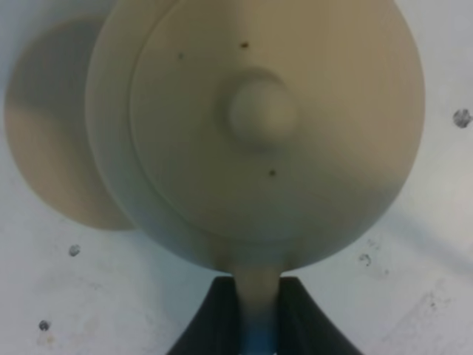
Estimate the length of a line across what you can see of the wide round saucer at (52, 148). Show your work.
Real size ≈ 10.0 cm
Edge pixels: (48, 31), (75, 219)
Apparent size = √((75 - 48)² + (219 - 31)²) = 190 px
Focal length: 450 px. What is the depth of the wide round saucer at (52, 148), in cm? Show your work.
Depth = focal length · real size / apparent size = 450 · 10.0 / 190 = 23.7 cm
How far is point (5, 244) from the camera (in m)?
0.267
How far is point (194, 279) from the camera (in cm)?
25.3
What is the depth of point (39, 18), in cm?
22.9
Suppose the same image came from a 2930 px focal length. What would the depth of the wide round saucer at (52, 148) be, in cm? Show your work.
Depth = focal length · real size / apparent size = 2930 · 10.0 / 190 = 154.2 cm
